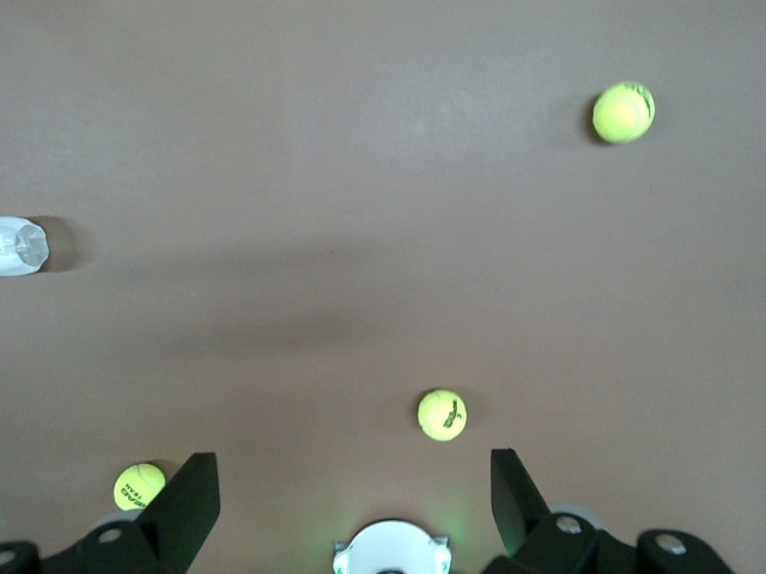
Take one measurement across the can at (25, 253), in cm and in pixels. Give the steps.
Actual size ≈ 7.2 cm
Edges: (25, 218), (25, 274)
Size in pixels = 274 - 218 = 56 px
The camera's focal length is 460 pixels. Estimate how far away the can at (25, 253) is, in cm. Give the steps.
Depth = focal length × actual size / size in pixels = 460 × 7.2 / 56 = 59.1 cm
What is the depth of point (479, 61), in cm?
57.2
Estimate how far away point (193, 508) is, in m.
0.133
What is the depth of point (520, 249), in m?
0.631
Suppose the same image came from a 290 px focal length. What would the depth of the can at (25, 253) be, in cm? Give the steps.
Depth = focal length × actual size / size in pixels = 290 × 7.2 / 56 = 37.3 cm
